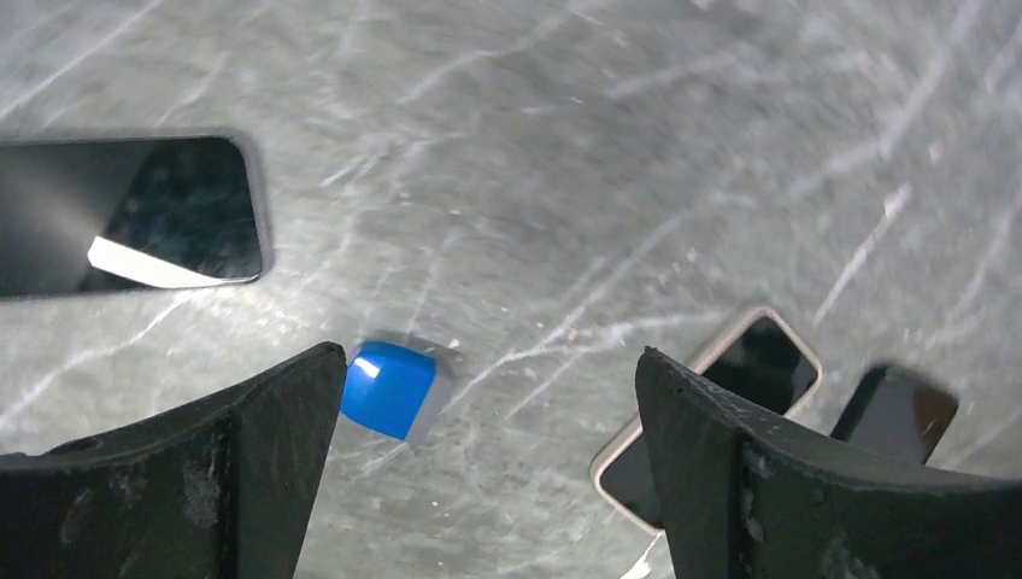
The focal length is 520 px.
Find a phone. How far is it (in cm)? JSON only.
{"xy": [133, 211], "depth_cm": 23.4}
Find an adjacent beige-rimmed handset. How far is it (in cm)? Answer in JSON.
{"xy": [757, 361], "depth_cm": 31.3}
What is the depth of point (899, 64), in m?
0.29
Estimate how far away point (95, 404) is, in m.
0.26
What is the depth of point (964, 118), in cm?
30.9
